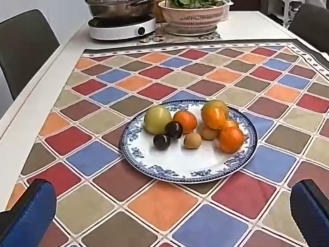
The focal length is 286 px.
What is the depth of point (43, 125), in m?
0.522
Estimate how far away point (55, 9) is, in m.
1.989
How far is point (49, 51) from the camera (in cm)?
108.5
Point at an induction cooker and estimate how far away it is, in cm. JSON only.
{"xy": [123, 17], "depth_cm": 94.3}
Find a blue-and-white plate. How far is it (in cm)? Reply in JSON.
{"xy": [190, 170], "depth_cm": 39.4}
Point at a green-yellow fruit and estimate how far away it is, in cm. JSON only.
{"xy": [158, 118], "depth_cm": 46.8}
